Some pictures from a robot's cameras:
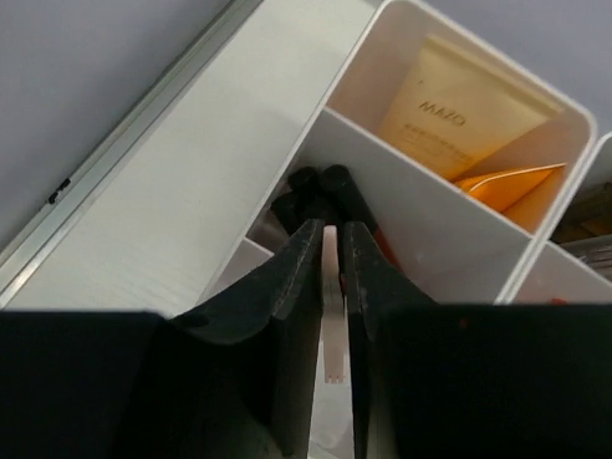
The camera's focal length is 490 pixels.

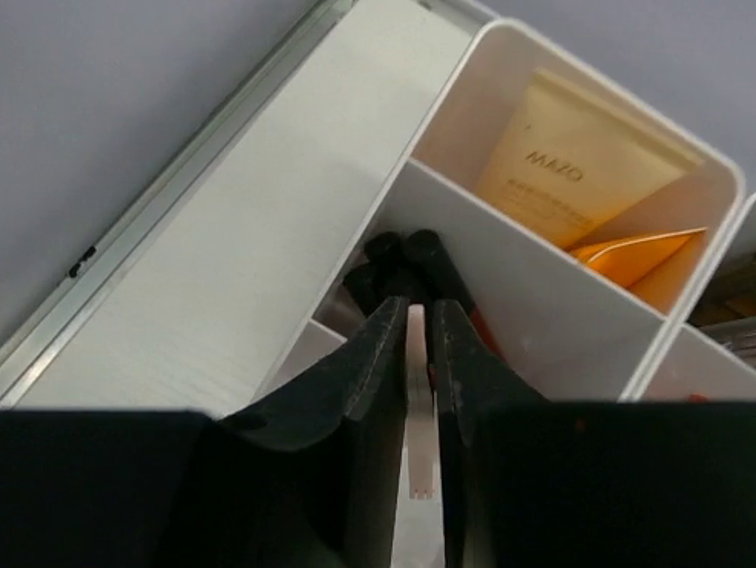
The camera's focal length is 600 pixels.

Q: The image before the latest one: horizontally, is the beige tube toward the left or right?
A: right
